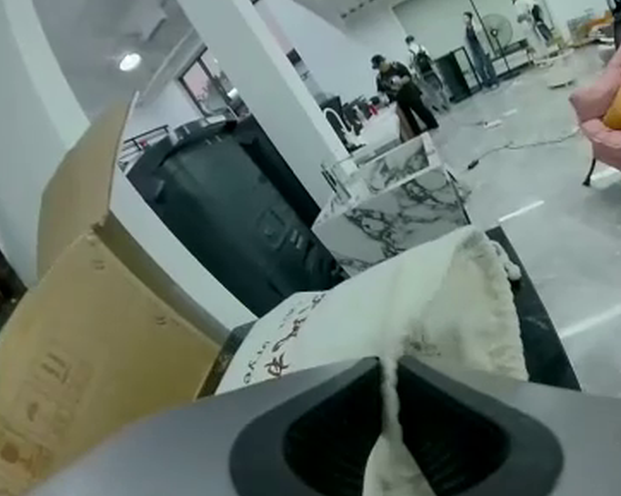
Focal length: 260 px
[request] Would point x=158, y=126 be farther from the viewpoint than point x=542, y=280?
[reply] yes
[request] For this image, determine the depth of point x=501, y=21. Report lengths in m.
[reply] Maybe 3.29 m.
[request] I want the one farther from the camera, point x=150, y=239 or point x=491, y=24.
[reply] Probably point x=491, y=24.
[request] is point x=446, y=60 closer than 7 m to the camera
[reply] yes
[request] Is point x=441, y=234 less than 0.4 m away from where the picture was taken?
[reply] no
